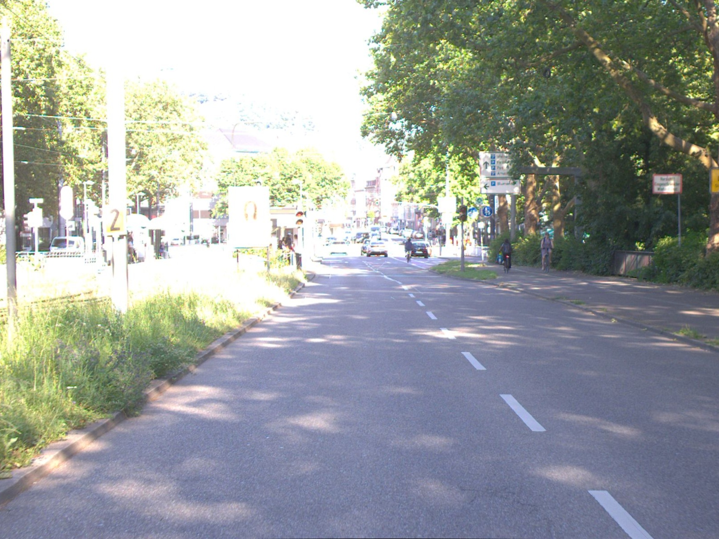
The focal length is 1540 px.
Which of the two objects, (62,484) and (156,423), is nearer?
(62,484)

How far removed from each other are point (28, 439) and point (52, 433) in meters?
0.78

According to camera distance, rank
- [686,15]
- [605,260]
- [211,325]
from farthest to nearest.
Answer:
[605,260]
[686,15]
[211,325]

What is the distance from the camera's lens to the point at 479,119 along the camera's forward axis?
59720 millimetres

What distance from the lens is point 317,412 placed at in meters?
13.7

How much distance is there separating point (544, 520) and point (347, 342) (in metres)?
14.5

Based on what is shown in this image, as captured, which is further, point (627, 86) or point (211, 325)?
point (627, 86)

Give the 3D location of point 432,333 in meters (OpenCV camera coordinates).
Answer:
(1.19, 1.04, 25.00)

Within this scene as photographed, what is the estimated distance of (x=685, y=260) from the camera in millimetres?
47982

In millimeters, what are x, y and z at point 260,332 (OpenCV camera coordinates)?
(-1610, 1026, 25187)

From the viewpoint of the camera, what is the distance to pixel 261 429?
484 inches

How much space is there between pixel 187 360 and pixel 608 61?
116 feet

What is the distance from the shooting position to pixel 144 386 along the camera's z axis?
13.2 m

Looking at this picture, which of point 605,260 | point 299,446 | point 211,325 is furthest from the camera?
point 605,260

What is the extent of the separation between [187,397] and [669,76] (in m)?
39.2

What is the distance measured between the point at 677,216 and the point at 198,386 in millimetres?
42524

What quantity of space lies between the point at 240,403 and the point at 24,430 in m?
5.02

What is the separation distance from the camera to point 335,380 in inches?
657

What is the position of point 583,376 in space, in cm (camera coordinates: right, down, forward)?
(255, 121, 1754)

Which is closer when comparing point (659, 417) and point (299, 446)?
point (299, 446)

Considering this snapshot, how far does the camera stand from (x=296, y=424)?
12.8 meters

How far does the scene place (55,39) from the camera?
79089 mm

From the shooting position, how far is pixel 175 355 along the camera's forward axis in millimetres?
15953
